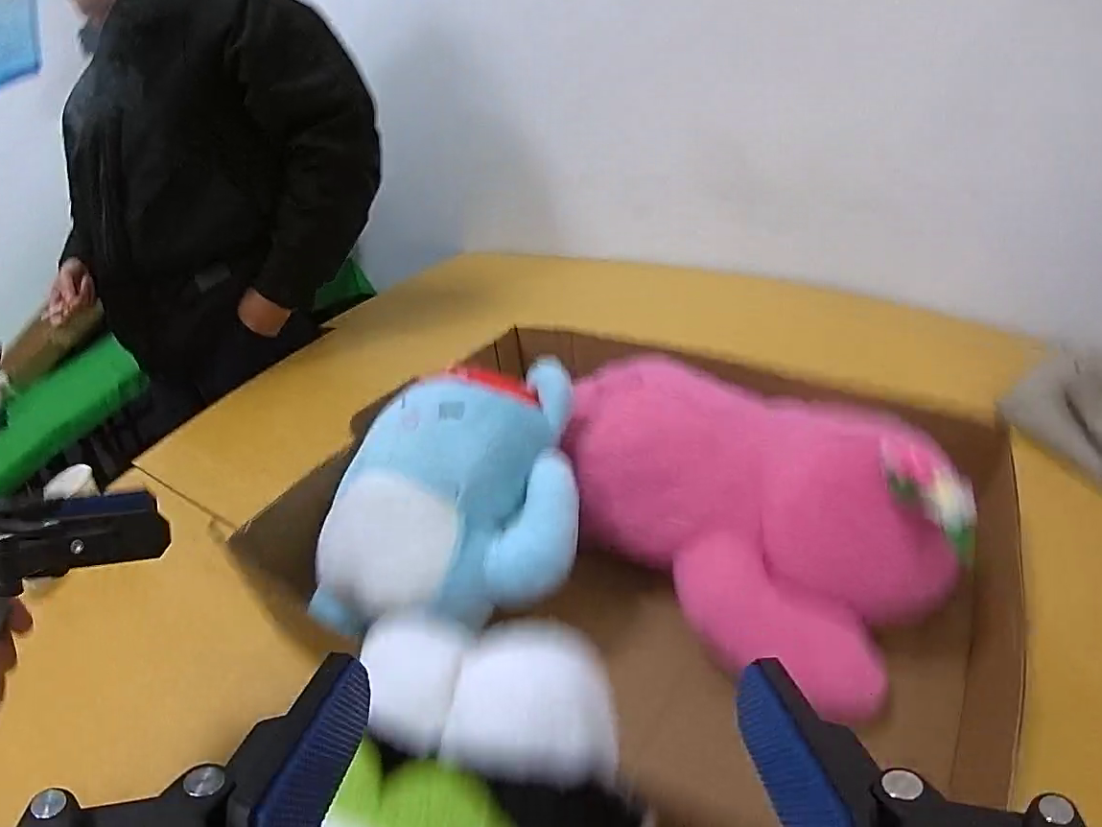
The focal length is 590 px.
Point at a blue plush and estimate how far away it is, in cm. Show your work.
Position in the image: (454, 514)
Edge pixels: (332, 503), (577, 490)
Size in pixels = √((577 − 332)² + (503 − 490)²) = 245 px
Real size ≈ 15.1 cm
Distance from the camera = focal length × real size / size in pixels = 590 × 15.1 / 245 = 36.4 cm
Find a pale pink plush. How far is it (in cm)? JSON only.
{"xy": [774, 518], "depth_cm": 32.5}
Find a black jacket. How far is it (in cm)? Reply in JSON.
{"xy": [220, 120], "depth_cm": 61.6}
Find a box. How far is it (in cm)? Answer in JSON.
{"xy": [949, 722], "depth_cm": 28.0}
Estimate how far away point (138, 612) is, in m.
0.433
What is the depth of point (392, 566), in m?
0.324
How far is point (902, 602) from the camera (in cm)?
29.7
